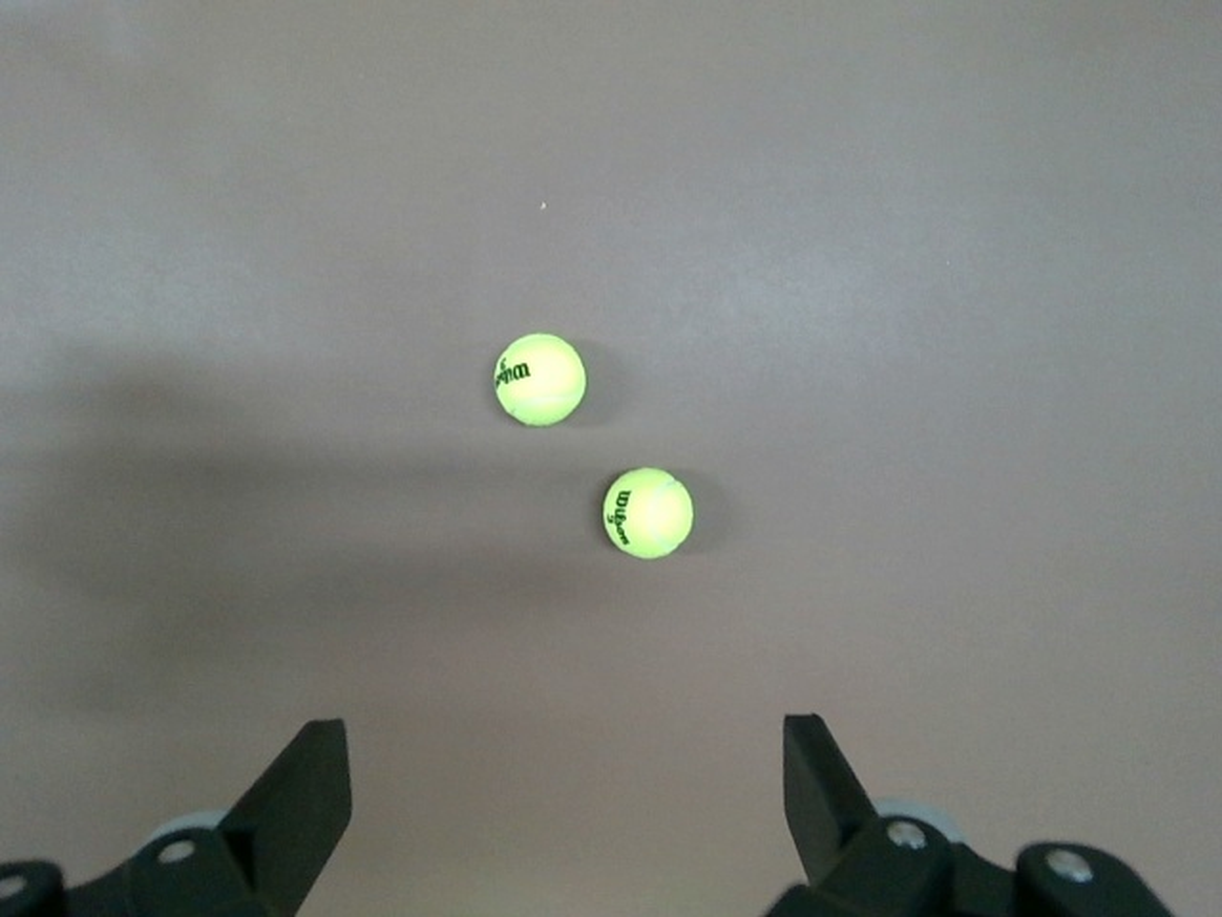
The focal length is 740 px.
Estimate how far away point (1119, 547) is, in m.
0.59
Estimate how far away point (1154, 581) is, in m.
0.59
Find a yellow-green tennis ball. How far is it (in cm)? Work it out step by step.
Pixel: (541, 373)
Edges: (493, 380), (585, 380)
Apparent size = 585 - 493 = 92 px
Real size ≈ 6.7 cm
Distance = focal length * real size / apparent size = 740 * 6.7 / 92 = 53.9 cm
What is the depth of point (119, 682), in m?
0.64
